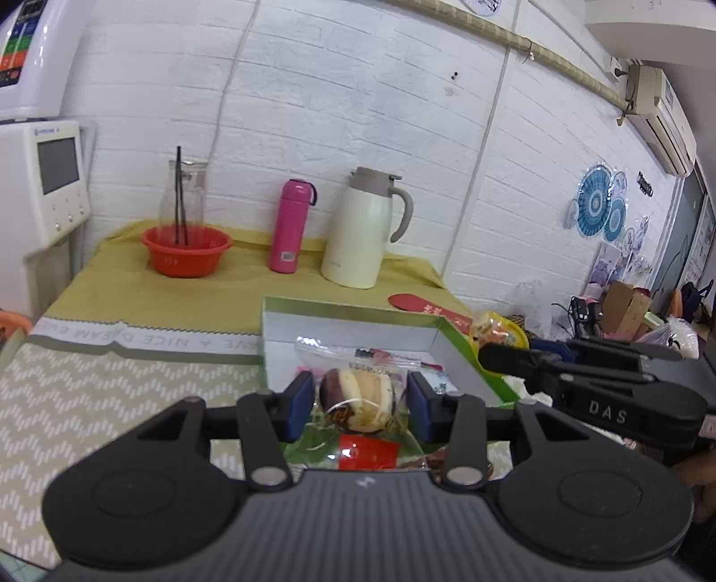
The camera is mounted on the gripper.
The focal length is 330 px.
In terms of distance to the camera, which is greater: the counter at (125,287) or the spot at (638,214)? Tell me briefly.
The spot at (638,214), I'd say.
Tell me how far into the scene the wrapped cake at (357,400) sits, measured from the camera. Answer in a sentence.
The camera is 0.145 m from the wrapped cake at (357,400).
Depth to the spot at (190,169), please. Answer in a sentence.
It's about 0.488 m away.
